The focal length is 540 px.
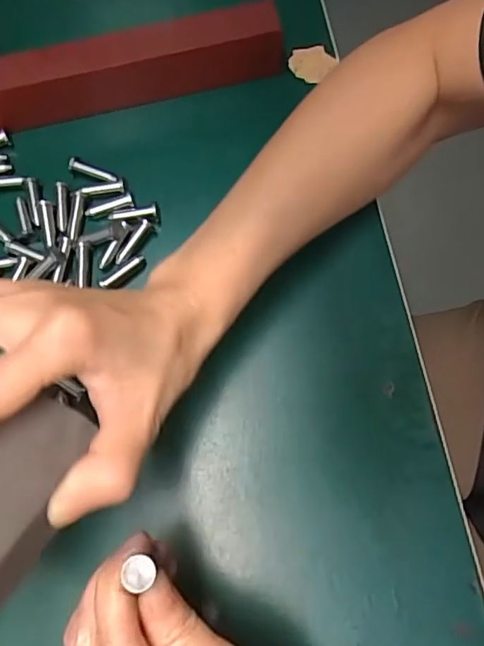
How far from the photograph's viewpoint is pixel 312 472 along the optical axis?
0.907ft

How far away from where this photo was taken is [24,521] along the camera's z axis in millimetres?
186

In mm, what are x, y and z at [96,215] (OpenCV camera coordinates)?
(-88, -64, 319)

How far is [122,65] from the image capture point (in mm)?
307

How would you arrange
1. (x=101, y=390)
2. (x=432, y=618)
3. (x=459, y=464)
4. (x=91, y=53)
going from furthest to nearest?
1. (x=459, y=464)
2. (x=91, y=53)
3. (x=432, y=618)
4. (x=101, y=390)

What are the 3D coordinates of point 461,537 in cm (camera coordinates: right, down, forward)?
(10.5, 10.2, 26.7)

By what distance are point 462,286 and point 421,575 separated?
44.9 cm

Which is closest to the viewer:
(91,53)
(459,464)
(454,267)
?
(91,53)

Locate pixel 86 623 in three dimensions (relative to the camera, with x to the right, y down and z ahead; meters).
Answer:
(-0.055, 0.105, 0.195)

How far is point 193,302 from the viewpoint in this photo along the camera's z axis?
0.243 metres

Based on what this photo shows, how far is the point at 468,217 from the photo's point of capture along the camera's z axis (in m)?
0.594

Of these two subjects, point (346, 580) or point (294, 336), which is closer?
point (346, 580)

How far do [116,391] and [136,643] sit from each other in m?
0.085

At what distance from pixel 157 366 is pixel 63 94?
20.2 centimetres

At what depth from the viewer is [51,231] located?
12.38 inches

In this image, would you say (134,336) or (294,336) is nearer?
(134,336)

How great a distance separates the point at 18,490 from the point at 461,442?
1.300 ft

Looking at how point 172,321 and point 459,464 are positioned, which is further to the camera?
point 459,464

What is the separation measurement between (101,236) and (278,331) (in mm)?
115

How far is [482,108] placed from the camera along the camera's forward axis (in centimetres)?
28.4

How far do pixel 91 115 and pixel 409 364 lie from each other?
250 millimetres

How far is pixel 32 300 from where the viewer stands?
207mm

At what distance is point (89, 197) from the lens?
1.062 ft
